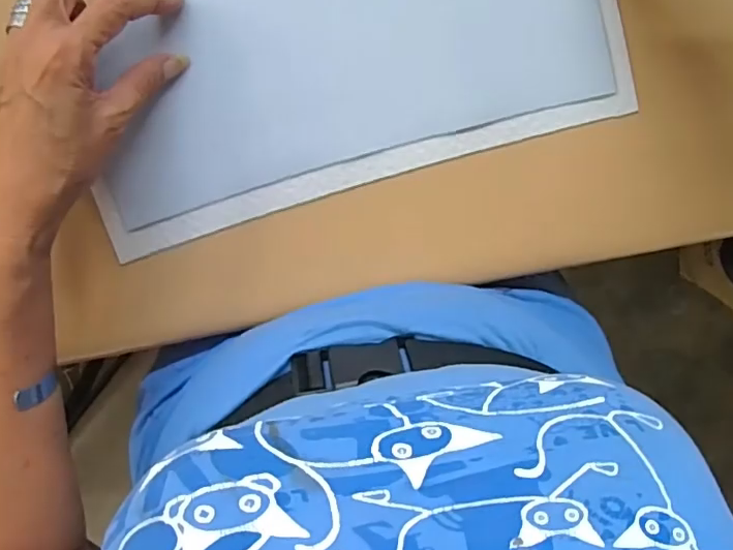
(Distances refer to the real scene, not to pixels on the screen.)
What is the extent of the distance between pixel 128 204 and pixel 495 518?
23.0 cm

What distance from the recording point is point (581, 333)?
1.128ft

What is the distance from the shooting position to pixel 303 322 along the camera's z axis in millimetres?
303

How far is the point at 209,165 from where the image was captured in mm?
302

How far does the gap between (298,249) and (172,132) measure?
3.45 inches

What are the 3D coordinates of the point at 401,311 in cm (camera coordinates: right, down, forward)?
(1.6, 1.7, 29.7)

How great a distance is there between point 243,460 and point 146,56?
0.625 ft

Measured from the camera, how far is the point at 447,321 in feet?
0.98

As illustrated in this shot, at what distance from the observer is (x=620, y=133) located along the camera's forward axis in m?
0.32

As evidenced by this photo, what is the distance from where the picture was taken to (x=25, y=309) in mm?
240

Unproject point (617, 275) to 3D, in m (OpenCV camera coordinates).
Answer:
(0.500, -0.003, 1.198)

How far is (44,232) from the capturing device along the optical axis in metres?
0.24

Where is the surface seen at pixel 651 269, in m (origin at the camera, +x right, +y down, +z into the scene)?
(0.565, -0.017, 1.172)

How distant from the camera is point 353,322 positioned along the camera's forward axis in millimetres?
293

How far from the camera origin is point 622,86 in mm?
306
